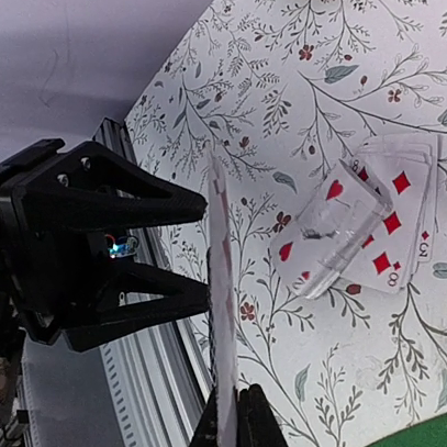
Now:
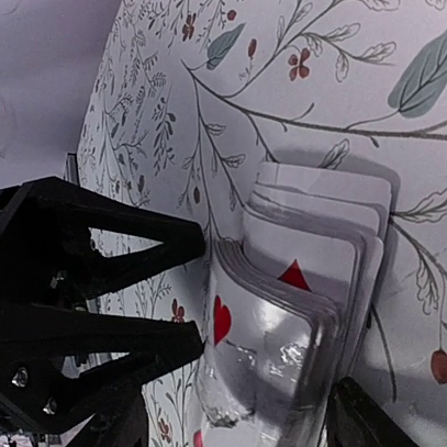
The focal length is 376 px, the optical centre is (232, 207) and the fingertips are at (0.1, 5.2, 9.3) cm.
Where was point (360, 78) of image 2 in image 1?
[426, 108]
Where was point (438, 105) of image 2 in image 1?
out of view
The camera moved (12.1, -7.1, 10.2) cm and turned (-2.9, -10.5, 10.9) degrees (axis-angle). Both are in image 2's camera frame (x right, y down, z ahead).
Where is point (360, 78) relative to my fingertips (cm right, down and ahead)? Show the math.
In image 1: (426, 108)
Lens distortion: too large to triangulate
Depth ≈ 9.8 cm
Right of the camera ≈ 3.6 cm
Down from the camera ≈ -3.7 cm
From the fingertips = (right, down, depth) - fingertips = (3.6, -3.7, 9.8) - (0.1, 5.2, 9.3) = (3.5, -8.9, 0.5) cm
Between the fingers? no
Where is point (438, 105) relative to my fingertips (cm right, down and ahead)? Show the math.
In image 1: out of view, so can't triangulate
Depth ≈ 7.8 cm
Right of the camera ≈ 4.9 cm
Down from the camera ≈ -2.4 cm
From the fingertips = (right, down, depth) - fingertips = (4.9, -2.4, 7.8) - (0.1, 5.2, 9.3) = (4.8, -7.6, -1.5) cm
Between the fingers? no
